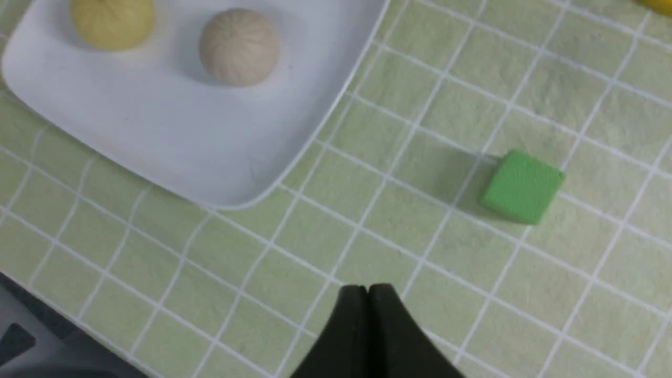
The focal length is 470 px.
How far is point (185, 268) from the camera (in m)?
0.332
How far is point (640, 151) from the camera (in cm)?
29.7
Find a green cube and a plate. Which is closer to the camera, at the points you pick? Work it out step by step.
Green cube: pixel (526, 182), depth ~ 27.3 cm
Plate: pixel (211, 138), depth ~ 33.5 cm
Depths: 27.3 < 33.5
Answer: green cube
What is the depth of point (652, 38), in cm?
30.3
